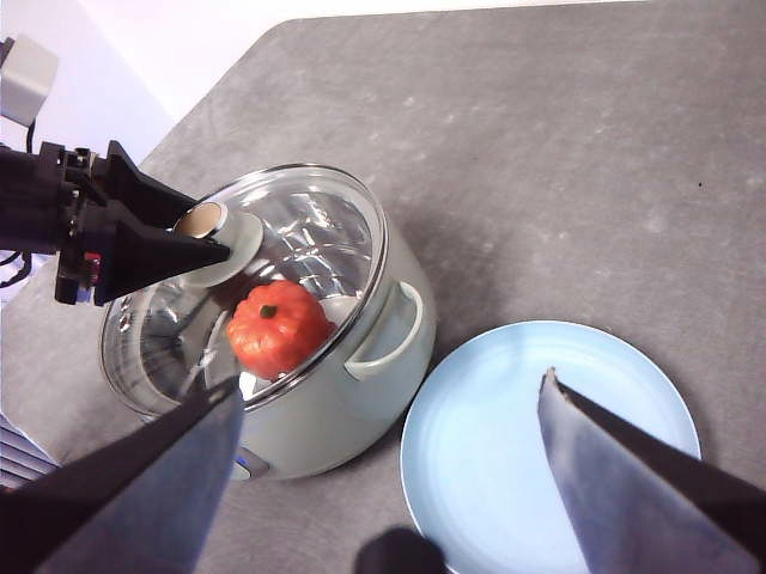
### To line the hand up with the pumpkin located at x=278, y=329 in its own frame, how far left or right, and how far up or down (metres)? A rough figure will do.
Left: 0.09 metres and down: 0.11 metres

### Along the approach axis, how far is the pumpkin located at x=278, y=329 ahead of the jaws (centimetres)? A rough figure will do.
25 centimetres

